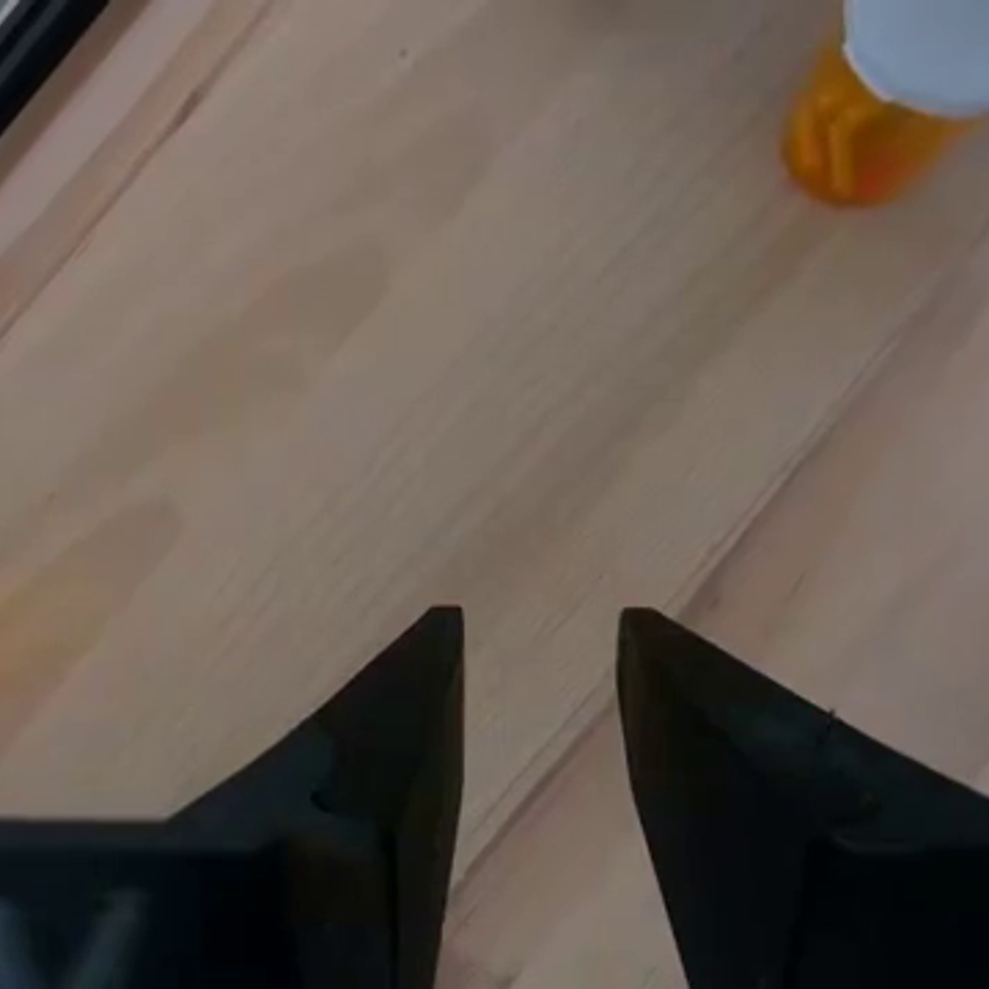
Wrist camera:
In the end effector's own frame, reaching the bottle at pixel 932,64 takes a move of 3.3 in to the right, 3.1 in up and 4.0 in forward.
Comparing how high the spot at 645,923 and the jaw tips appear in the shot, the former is lower.
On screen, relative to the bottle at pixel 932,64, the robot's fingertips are lower.
